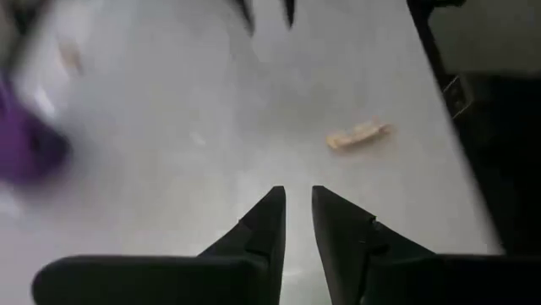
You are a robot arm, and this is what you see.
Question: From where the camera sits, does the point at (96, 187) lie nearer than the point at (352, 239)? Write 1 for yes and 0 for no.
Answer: 0

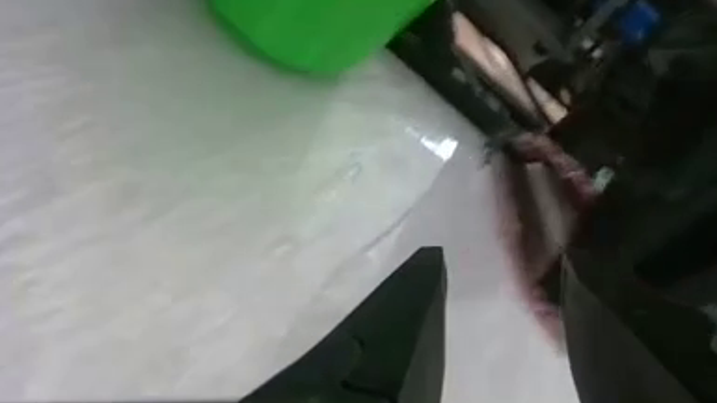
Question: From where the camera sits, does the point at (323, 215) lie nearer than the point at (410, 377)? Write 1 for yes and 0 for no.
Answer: 0

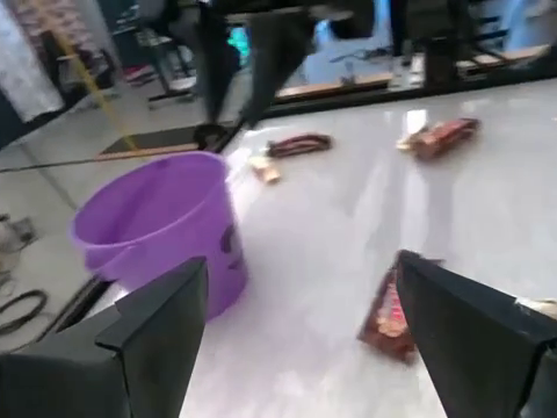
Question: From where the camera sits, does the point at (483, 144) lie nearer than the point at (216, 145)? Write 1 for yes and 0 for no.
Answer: 1

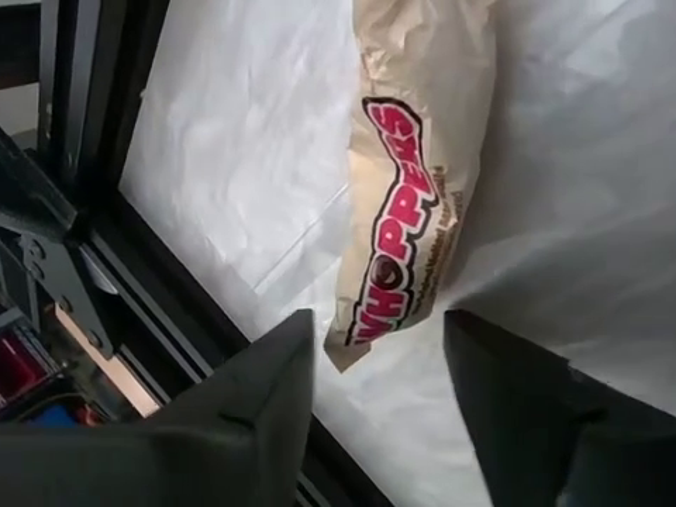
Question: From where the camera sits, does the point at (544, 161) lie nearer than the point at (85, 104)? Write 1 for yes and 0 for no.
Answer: 1

